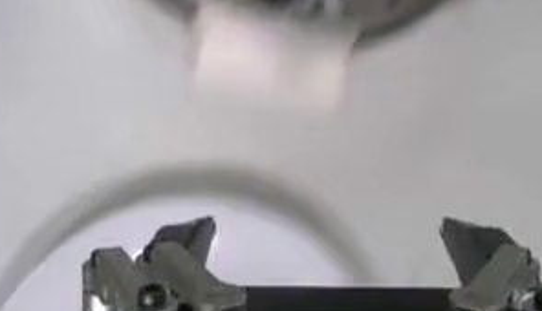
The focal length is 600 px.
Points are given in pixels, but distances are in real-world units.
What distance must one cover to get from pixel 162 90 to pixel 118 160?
0.212 feet

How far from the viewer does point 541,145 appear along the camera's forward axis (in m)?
0.537

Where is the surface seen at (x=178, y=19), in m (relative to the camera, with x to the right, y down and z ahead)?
(-0.075, -0.112, 0.489)

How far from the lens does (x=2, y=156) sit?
469 millimetres

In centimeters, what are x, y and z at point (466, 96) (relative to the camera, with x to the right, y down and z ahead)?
(17.5, -5.3, 52.6)

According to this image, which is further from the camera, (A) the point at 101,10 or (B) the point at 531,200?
(B) the point at 531,200

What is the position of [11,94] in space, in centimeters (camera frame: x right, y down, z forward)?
(-19.9, -4.8, 47.0)

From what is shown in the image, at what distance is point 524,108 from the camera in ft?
1.755

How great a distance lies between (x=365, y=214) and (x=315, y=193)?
4.7cm

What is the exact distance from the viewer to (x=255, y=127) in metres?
0.497

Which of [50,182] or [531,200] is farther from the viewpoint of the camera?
[531,200]

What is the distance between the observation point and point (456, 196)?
52.4 cm

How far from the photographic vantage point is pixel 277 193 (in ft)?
1.636

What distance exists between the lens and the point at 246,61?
0.496m

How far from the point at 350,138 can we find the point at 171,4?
18.7cm

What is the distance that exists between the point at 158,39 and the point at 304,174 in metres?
0.164

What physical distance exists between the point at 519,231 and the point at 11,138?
432 mm

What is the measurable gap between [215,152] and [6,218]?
0.164 metres

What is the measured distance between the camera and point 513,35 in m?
0.534

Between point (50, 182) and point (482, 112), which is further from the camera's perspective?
point (482, 112)

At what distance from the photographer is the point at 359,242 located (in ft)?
1.666
